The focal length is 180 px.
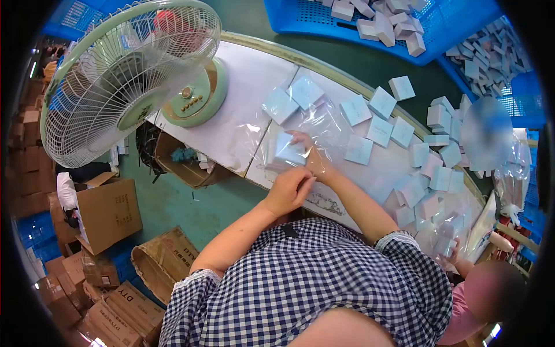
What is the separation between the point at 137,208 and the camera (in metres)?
1.43

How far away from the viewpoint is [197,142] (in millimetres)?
562

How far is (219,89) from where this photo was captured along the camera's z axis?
1.606 feet

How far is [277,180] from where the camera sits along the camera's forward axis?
1.208ft

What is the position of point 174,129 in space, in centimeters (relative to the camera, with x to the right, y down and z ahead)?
(-38.5, -14.5, 56.6)

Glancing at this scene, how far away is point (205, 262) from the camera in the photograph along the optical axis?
31.6 cm

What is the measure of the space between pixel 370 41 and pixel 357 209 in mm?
536

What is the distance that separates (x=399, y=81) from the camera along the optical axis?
422 millimetres

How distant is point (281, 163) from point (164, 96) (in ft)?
1.57

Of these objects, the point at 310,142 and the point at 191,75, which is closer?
the point at 310,142

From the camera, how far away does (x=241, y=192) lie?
1.37 metres

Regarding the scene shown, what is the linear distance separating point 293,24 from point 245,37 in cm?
17.8

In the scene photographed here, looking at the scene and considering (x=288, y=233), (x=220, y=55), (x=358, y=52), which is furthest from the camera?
(x=220, y=55)

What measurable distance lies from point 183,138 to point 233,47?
367 millimetres

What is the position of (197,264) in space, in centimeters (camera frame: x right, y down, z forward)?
(-17.4, 20.4, 31.2)

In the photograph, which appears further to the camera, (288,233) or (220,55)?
(220,55)

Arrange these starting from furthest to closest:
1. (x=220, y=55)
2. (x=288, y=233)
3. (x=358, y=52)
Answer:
(x=220, y=55) → (x=358, y=52) → (x=288, y=233)

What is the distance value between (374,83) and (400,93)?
93mm

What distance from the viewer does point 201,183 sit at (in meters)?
0.74

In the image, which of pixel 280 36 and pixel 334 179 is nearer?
pixel 334 179

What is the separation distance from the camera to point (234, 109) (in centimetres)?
52.6

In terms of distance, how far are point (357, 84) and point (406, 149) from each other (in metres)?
0.26

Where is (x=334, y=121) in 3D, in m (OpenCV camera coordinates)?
(0.159, -0.136, 0.477)
